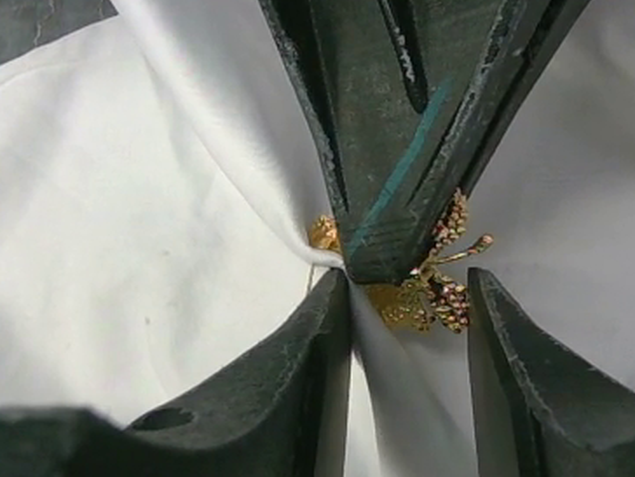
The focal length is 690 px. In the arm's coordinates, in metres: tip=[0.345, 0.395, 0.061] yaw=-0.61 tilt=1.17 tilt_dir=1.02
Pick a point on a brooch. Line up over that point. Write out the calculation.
Brooch: at (440, 285)
Where the gripper would land: (412, 294)
Error right in the picture ≈ 0.005 m
Error up in the picture ≈ 0.005 m
Picture right, in the arm's axes = (cos(yaw), sin(yaw)) = (cos(-0.61), sin(-0.61)) = (0.820, -0.573)
Picture up, in the arm's axes = (-sin(yaw), cos(yaw)) = (0.573, 0.820)
Move = error right × picture right + error up × picture up = 0.005 × (0.820, -0.573) + 0.005 × (0.573, 0.820) = (0.007, 0.001) m
Target = tip + move = (0.345, 0.395) + (0.007, 0.001) = (0.352, 0.396) m
Length of the move = √(0.007² + 0.001²) = 0.007 m
Lined up to begin with (within 0.02 m)? 0.007 < 0.02, so yes
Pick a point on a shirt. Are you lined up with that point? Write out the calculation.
Shirt: at (77, 217)
Where the gripper would land: (412, 294)
Error right in the picture ≈ -0.115 m
Error up in the picture ≈ 0.037 m
Picture right, in the arm's axes = (cos(yaw), sin(yaw)) = (cos(-0.61), sin(-0.61)) = (0.820, -0.573)
Picture up, in the arm's axes = (-sin(yaw), cos(yaw)) = (0.573, 0.820)
Move = error right × picture right + error up × picture up = -0.115 × (0.820, -0.573) + 0.037 × (0.573, 0.820) = (-0.073, 0.096) m
Target = tip + move = (0.345, 0.395) + (-0.073, 0.096) = (0.272, 0.491) m
Length of the move = √((-0.073)² + 0.096²) = 0.121 m
Lined up (within 0.02 m)? 0.121 ≥ 0.02, so no
